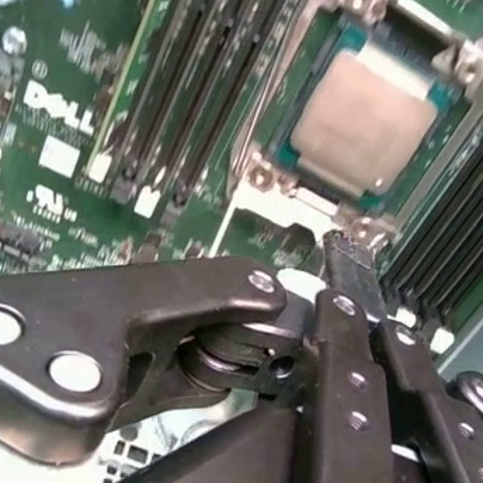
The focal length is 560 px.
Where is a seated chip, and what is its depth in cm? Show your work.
Location: (368, 117)
Edge pixels: (328, 182), (400, 61)
Apparent size = sqrt((400 - 328)**2 + (182 - 61)**2) = 141 px
True size ~ 4.9 cm
Distance from the camera = focal length * true size / apparent size = 560 * 4.9 / 141 = 19.5 cm
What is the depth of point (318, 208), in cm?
21.9
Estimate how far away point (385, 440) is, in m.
0.084
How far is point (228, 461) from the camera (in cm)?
7.5
